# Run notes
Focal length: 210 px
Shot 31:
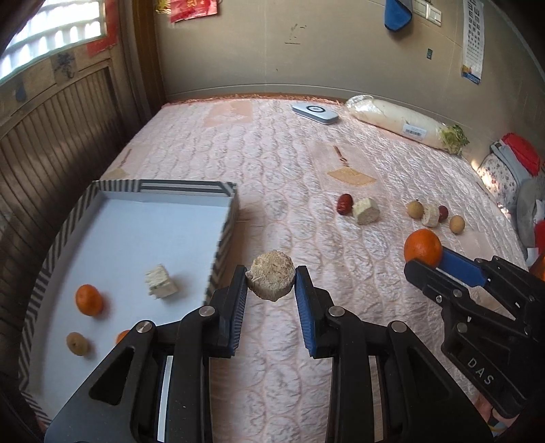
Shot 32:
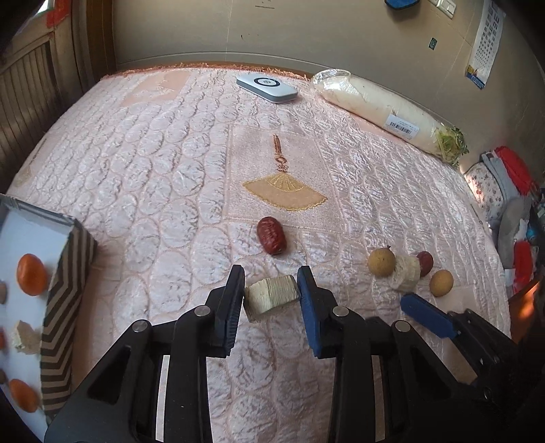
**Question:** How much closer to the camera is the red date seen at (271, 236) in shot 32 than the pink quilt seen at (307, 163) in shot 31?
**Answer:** 15.1 cm.

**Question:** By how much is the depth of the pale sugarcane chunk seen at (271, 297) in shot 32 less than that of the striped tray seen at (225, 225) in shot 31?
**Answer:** 8.1 cm.

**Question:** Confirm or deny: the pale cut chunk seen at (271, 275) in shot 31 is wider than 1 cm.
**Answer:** Yes.

